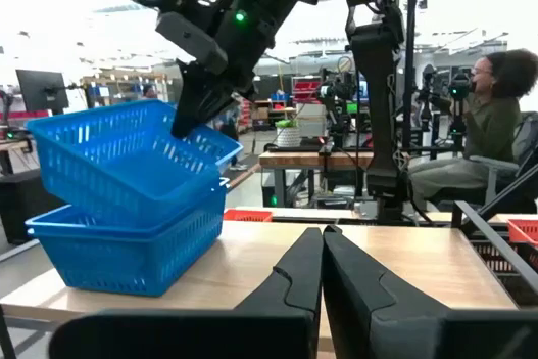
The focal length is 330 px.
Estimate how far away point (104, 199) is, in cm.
24.6
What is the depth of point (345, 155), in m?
1.716
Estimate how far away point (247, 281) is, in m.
0.279
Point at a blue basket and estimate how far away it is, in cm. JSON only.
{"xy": [101, 152], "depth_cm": 31.6}
